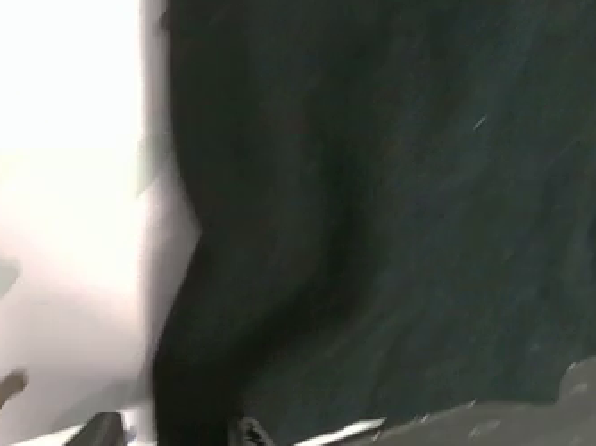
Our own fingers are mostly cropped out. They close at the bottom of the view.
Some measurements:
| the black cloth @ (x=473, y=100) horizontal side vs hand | right |
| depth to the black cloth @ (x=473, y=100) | 14 centimetres |
